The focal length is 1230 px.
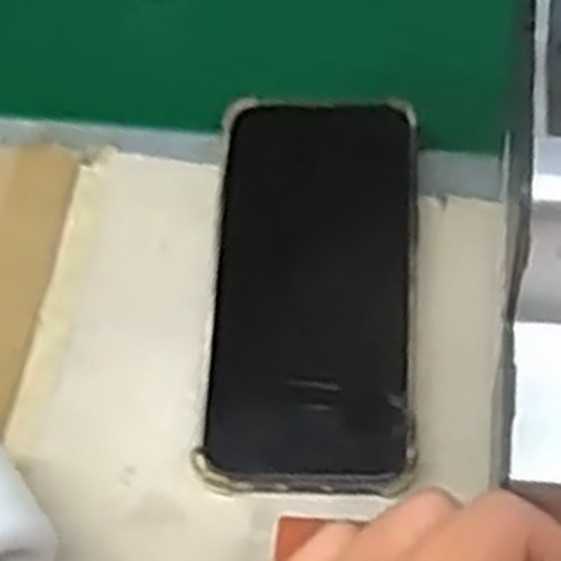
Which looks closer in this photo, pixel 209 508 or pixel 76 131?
pixel 209 508

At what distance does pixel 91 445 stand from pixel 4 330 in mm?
63

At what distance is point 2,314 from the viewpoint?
50.1 centimetres

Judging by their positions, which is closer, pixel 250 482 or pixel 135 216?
pixel 250 482

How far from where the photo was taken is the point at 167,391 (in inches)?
18.55

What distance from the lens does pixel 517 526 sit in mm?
362

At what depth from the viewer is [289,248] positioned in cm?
48.3

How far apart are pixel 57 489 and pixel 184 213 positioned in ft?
0.39

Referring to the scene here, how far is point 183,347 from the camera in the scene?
1.566ft

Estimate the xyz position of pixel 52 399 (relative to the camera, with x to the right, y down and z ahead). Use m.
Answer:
(-0.087, 0.045, 0.480)

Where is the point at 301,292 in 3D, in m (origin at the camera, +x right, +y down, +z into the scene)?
(0.008, 0.005, 0.477)

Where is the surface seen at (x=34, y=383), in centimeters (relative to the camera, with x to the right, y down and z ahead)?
(-9.4, 3.9, 48.4)

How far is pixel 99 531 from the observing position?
452 mm

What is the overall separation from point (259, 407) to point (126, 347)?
0.06 meters

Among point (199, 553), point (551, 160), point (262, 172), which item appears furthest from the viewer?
point (262, 172)

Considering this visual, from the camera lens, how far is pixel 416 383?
46.5 cm

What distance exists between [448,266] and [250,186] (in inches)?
3.35

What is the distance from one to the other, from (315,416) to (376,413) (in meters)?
0.02

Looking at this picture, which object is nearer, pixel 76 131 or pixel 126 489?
pixel 126 489

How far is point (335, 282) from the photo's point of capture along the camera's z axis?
1.568 ft

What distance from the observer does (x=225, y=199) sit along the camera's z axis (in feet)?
1.62

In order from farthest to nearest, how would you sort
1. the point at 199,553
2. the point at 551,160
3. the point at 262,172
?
the point at 262,172
the point at 199,553
the point at 551,160
